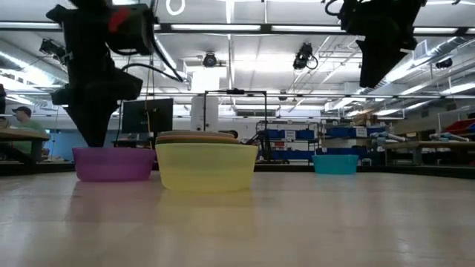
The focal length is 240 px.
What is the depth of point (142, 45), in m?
0.38
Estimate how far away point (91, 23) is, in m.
0.37
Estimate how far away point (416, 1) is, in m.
0.35
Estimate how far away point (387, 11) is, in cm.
37.1
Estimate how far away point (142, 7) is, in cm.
37.7
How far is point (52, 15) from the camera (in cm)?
36.7
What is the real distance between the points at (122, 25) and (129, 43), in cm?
2.6
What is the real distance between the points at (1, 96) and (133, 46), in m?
0.25
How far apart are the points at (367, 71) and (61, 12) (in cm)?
49.1
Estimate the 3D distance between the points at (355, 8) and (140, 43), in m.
0.34
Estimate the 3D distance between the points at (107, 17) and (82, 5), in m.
0.07
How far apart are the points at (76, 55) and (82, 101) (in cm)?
8.0
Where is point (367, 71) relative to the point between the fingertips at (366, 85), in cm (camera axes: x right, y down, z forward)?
-1.3, -1.8, -2.9
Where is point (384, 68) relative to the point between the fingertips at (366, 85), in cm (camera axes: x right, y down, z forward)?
2.8, -2.8, -0.8
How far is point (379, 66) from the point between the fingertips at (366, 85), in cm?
5.1
